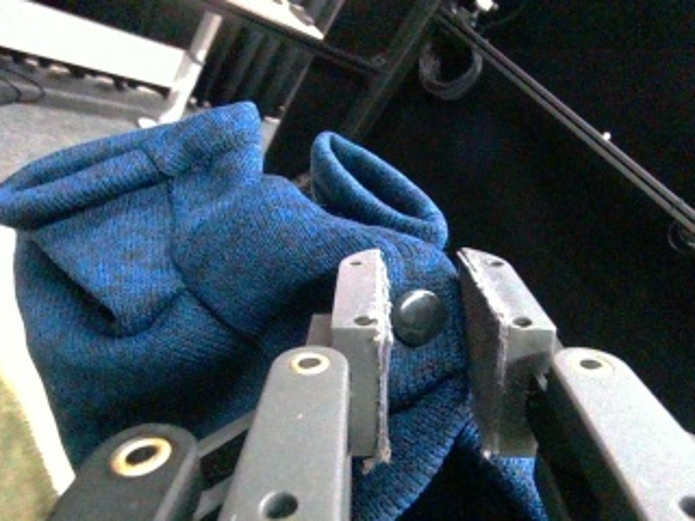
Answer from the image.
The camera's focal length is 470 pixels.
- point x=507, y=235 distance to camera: 146 cm
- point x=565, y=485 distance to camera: 7 cm
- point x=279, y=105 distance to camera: 260 cm
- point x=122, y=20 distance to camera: 173 cm
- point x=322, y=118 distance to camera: 166 cm
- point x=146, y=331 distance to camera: 13 cm
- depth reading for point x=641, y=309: 124 cm
